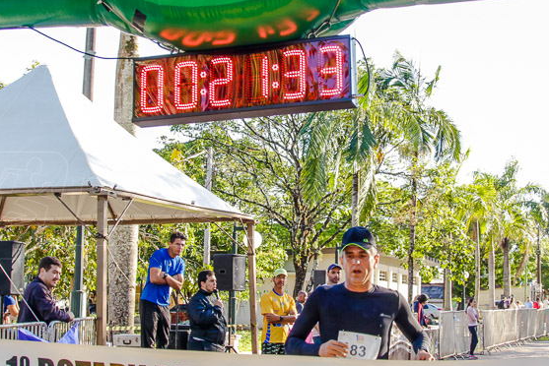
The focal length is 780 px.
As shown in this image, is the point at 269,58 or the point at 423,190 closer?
the point at 269,58

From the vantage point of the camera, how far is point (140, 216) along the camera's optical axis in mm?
12058

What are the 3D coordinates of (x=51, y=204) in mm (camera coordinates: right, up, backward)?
(-3430, -324, -12385)

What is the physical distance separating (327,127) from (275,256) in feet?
42.9

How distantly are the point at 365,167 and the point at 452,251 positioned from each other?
22.2 m

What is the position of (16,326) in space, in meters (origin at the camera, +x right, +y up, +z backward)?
(-2.18, -1.21, -6.83)

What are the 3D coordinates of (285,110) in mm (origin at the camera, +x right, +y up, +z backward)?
(65, 422, -4562)

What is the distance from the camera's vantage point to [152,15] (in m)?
4.46

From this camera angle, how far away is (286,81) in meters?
4.47

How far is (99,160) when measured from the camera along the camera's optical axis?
8.60 m

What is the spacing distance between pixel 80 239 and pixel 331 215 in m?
19.3

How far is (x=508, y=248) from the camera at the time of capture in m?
56.1

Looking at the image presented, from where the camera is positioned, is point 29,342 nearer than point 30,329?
Yes

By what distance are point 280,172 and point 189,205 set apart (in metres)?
20.5

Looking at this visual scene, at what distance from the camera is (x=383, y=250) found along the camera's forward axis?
3708cm

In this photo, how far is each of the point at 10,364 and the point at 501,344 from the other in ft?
78.6

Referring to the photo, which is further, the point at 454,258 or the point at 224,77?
the point at 454,258

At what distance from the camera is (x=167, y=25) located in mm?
4477

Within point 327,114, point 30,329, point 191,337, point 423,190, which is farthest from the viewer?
point 423,190

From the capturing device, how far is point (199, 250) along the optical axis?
136ft

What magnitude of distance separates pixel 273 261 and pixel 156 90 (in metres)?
31.4

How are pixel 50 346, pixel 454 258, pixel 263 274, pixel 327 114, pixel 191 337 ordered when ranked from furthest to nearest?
pixel 454 258 > pixel 263 274 > pixel 327 114 > pixel 191 337 > pixel 50 346

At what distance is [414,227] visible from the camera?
2912 cm
